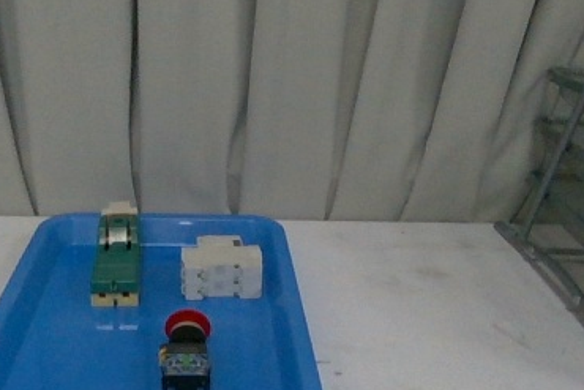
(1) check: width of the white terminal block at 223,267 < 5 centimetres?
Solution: no
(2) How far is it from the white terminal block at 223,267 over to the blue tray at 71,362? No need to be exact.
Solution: roughly 17 centimetres
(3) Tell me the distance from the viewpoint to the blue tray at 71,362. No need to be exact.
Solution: roughly 53 centimetres
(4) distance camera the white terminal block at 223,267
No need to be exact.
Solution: roughly 59 centimetres
